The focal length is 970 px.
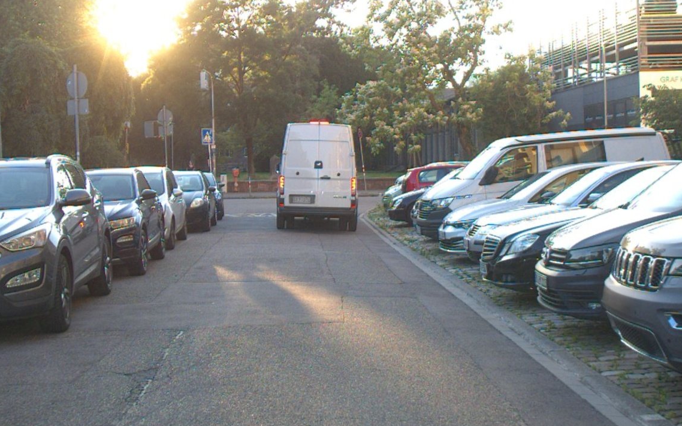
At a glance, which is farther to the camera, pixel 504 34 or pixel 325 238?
pixel 504 34

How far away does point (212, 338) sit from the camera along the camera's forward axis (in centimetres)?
865

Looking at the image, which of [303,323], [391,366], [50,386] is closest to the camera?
[50,386]

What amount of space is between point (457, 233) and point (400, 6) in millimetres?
35031

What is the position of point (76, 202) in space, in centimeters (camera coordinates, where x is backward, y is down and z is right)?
(-1014, -11, -278)

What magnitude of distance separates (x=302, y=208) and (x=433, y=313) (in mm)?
13118

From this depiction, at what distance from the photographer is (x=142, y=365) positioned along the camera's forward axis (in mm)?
7598

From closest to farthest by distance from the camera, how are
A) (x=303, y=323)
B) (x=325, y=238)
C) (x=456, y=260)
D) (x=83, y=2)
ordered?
1. (x=303, y=323)
2. (x=456, y=260)
3. (x=325, y=238)
4. (x=83, y=2)

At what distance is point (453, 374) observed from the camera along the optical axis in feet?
23.9

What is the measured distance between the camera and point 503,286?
12.4 m

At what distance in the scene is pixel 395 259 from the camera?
16615 millimetres

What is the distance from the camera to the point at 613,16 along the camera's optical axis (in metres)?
54.9

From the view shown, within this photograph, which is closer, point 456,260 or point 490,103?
point 456,260

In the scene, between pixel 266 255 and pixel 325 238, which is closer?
pixel 266 255

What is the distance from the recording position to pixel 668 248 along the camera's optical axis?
6244 millimetres

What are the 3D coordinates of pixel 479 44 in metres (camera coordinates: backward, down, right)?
(-47.70, -7.97, 6.84)

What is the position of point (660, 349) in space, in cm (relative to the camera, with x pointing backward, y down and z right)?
(-632, 83, 206)

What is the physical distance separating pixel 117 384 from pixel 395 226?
19007 millimetres

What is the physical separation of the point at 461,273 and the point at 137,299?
5056mm

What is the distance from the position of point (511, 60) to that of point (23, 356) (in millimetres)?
46394

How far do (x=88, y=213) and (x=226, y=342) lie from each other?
313 centimetres

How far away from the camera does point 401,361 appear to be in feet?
25.3

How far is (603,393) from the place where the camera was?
689 centimetres
